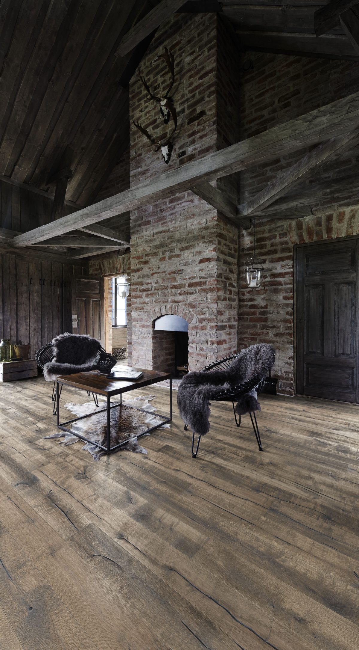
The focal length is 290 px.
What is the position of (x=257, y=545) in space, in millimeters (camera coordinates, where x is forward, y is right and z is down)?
(1384, 371, 1054)

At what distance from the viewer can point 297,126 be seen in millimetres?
2086

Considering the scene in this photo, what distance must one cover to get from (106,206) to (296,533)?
336 cm

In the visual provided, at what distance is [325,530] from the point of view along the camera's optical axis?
1.48 m

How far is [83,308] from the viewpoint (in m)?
6.15

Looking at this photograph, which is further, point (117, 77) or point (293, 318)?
point (117, 77)

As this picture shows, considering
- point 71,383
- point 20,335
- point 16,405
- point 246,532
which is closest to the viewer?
point 246,532

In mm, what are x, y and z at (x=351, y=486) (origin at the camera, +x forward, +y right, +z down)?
(1852, 1098, 1030)

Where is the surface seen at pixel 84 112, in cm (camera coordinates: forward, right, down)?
(506, -165, -371)

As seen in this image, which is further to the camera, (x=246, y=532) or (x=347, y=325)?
(x=347, y=325)

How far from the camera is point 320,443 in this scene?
2.46 m

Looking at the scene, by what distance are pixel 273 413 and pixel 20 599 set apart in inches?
104

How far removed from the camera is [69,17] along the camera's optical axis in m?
3.95

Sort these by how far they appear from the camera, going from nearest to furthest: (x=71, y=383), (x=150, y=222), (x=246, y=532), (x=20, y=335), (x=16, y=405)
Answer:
(x=246, y=532) < (x=71, y=383) < (x=16, y=405) < (x=150, y=222) < (x=20, y=335)

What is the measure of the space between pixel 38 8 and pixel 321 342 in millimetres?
5632

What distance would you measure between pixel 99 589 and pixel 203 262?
3.24 metres

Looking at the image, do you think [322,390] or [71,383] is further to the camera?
[322,390]

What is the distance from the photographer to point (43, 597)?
44.8 inches

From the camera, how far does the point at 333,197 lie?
3.27m

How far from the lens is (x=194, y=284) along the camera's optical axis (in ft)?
12.6

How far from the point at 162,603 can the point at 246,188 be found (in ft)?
14.3

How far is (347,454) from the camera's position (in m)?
2.26

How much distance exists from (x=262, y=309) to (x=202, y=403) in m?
2.18
